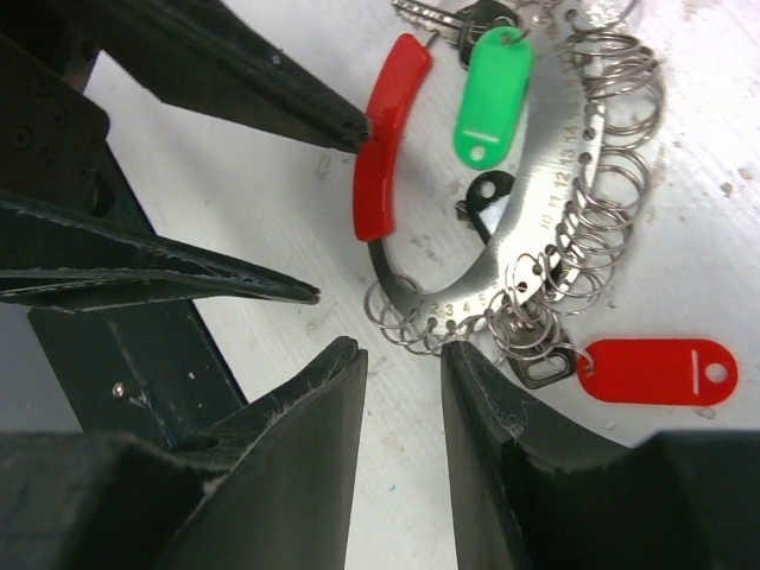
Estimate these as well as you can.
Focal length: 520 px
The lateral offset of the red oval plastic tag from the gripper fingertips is 8.3 cm right.
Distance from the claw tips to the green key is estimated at 10.7 cm.
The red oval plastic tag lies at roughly 17.1 cm from the camera.
